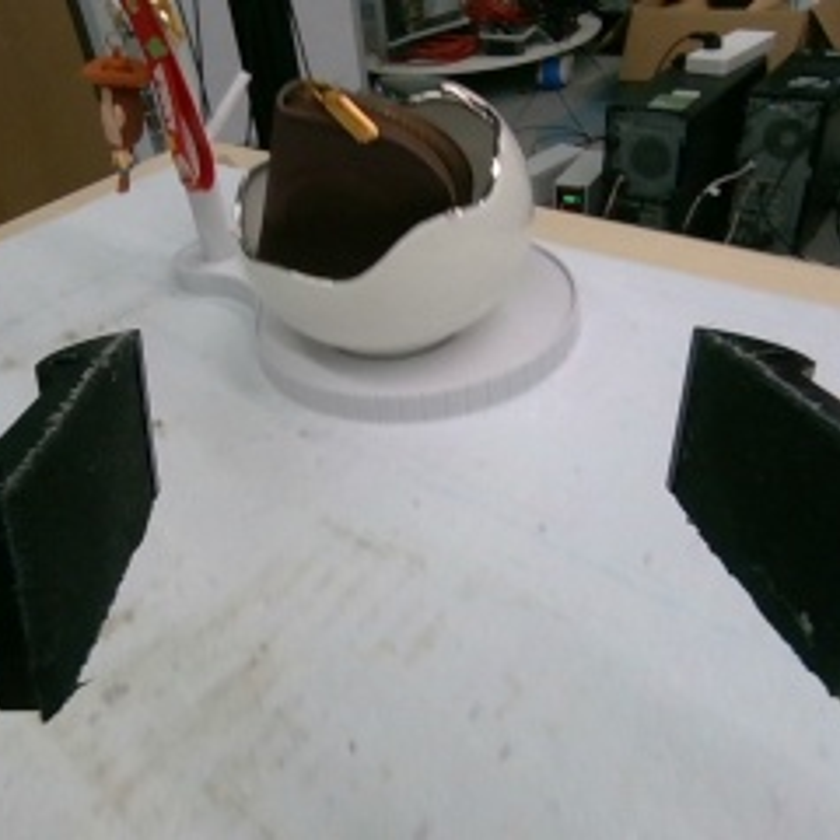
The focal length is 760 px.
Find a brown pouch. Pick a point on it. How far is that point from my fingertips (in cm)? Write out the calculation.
Where the fingertips would meet: pixel (412, 463), depth ≈ 11.2 cm
Brown pouch: pixel (355, 187), depth ≈ 30.2 cm
Forward = object depth − fingertip depth = 30.2 − 11.2 = 19.0 cm
Right of the fingertips ≈ -0.8 cm
Down from the fingertips ≈ -9.8 cm
Distance = √(forward² + right² + down²) = √(19.0² + (-0.8)² + (-9.8)²) = 21.4 cm
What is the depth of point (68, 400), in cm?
8.2
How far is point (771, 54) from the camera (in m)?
1.585
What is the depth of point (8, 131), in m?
1.776
